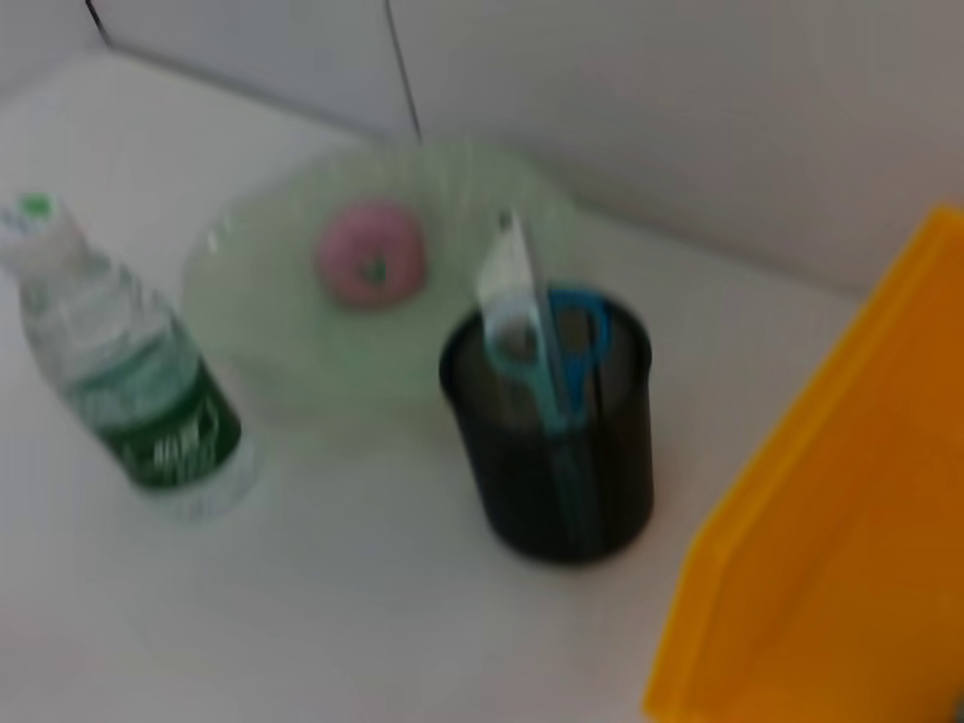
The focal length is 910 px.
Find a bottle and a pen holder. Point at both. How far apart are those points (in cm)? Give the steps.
Bottle: pixel (112, 347), depth ≈ 37.1 cm
Pen holder: pixel (567, 496), depth ≈ 36.4 cm
Offset in the image plane ≈ 19.3 cm
Depth offset = 37.1 - 36.4 = 0.7 cm
Total distance = √(offset in the image plane² + depth offset²) = √(19.3² + 0.7²) = 19.3 cm
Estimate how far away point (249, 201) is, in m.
0.541
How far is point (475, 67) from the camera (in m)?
0.553
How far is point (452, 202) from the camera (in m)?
0.541
